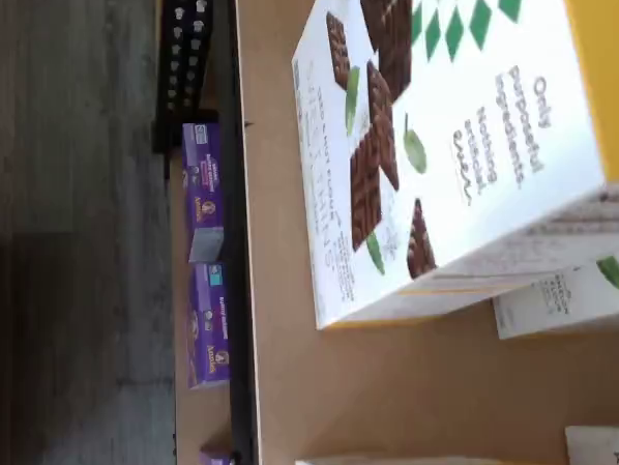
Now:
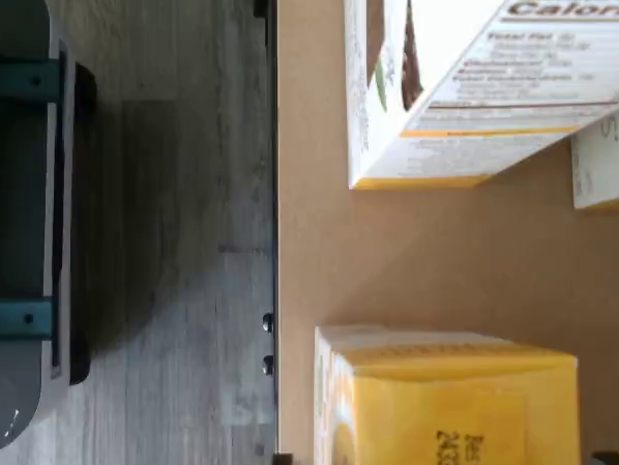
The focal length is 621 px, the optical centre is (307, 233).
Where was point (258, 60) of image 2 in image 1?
[156, 193]
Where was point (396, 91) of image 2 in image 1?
[400, 262]
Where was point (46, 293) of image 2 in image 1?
out of view
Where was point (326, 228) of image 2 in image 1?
[299, 366]
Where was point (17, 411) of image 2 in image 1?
out of view
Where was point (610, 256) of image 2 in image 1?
[531, 377]
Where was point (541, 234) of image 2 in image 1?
[476, 362]
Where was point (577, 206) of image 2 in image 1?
[501, 337]
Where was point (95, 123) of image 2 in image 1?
out of view
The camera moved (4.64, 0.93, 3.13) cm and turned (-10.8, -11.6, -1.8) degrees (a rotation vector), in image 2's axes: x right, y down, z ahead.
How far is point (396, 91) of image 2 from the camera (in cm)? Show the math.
Same point in image 1: (400, 262)
Lens distortion: small
Corrected for the turn = (400, 262) rotated by (10.8, 11.6, 1.8) degrees = (537, 148)
Disparity in x = 537 - 396 = 141 px
Pixels from centre = 537 - 307 = 230 px
Depth = (focal length * move right - pixels from centre * move ahead) / disparity = (621 * 4.64 - 230 * 3.13) / 141 = (2881.44 - 719.9) / 141 = 2161.54 / 141 = 15.3 cm
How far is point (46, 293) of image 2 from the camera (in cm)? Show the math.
Same point in image 1: out of view, so can't triangulate
Depth ~ 64.1 cm
